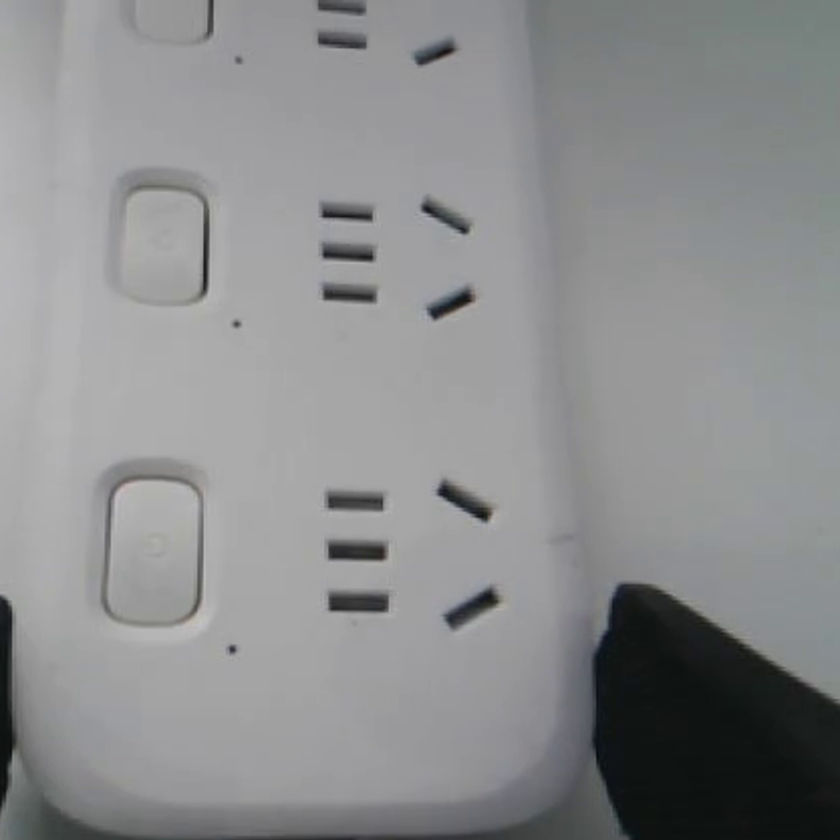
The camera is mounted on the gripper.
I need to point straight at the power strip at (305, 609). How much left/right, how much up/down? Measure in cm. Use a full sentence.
For a straight-on approach to the power strip, shift the end effector 0.1 centimeters to the left and 1.1 centimeters up.
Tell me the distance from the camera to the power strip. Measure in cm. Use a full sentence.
Along the camera's viewing axis, the power strip is 11.8 centimeters out.
